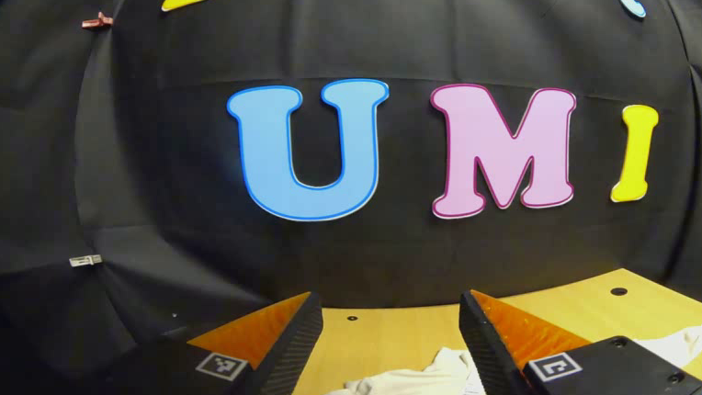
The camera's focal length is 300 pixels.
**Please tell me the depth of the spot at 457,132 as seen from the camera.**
It's about 54.4 cm away.

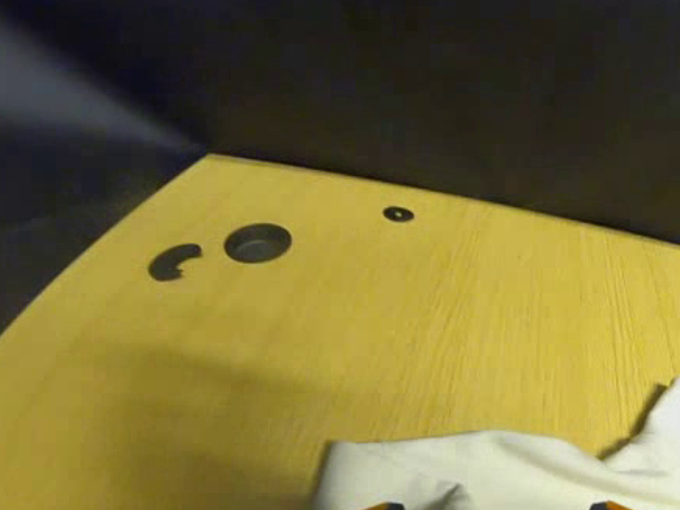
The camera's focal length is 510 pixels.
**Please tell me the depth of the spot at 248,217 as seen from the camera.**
It's about 44.1 cm away.

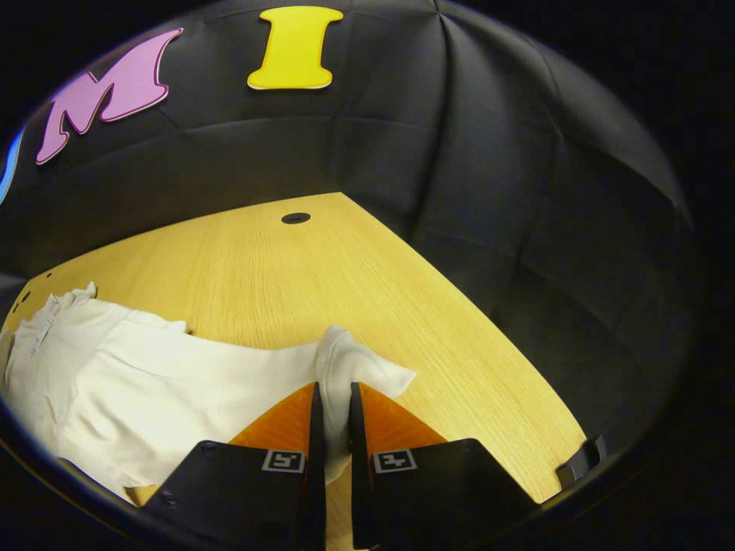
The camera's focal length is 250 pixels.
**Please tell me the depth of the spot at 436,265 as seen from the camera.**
It's about 59.3 cm away.

